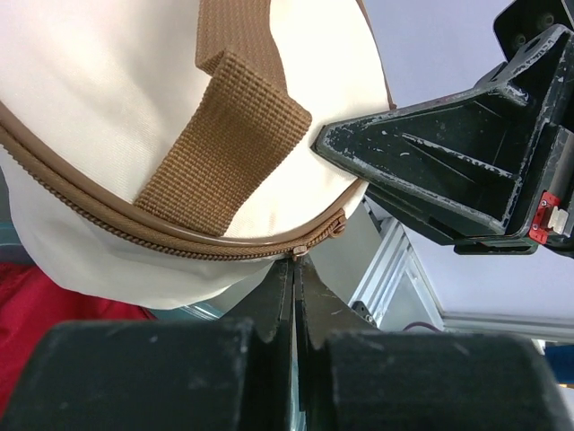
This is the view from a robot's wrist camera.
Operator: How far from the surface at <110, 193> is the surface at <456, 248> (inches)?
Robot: ~6.1 inches
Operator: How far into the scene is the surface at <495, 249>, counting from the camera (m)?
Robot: ~0.152 meters
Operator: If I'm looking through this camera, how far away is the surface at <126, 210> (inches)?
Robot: ~3.5 inches
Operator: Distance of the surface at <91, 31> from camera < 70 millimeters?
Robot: No
